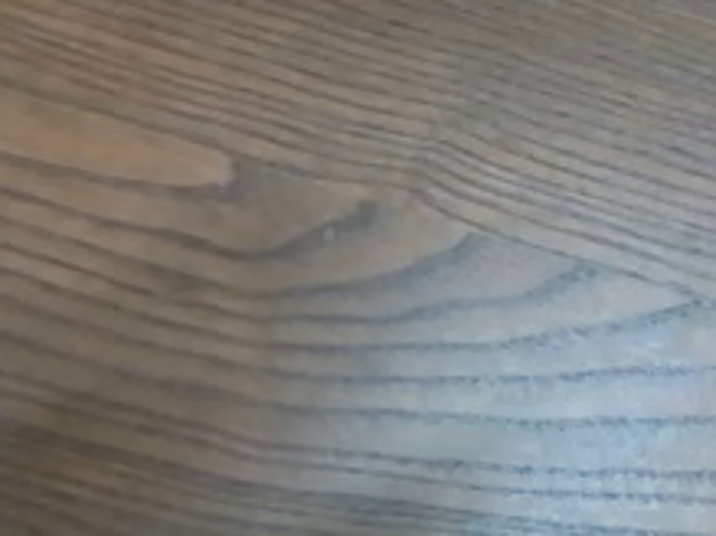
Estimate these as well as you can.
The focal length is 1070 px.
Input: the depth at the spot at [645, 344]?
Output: 11.3in
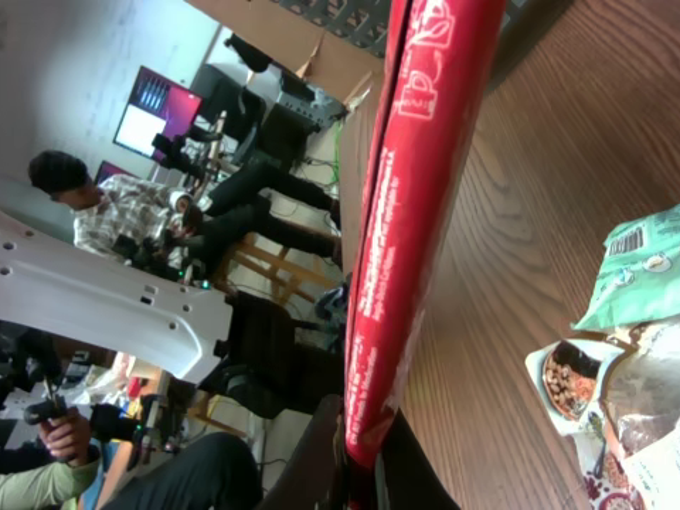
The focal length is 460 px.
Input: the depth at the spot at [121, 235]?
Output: 67.4in
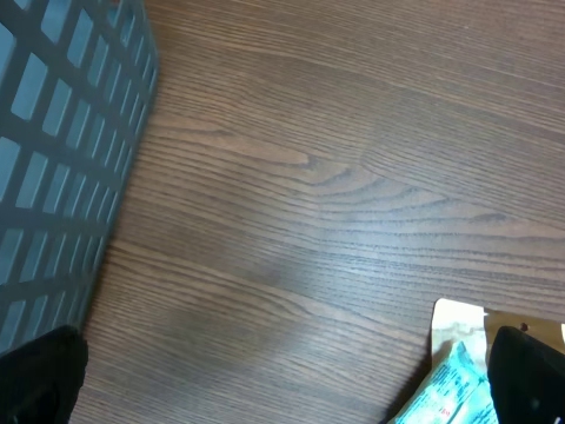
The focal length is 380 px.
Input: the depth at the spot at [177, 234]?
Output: 13.4in
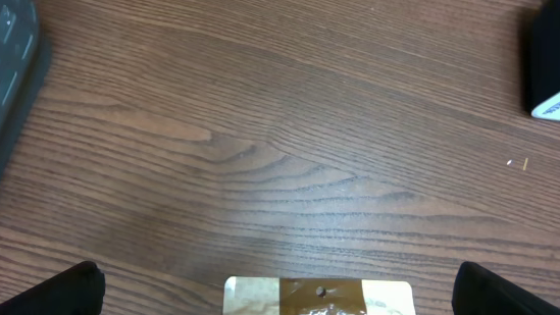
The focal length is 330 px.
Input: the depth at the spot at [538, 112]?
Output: 12.7in
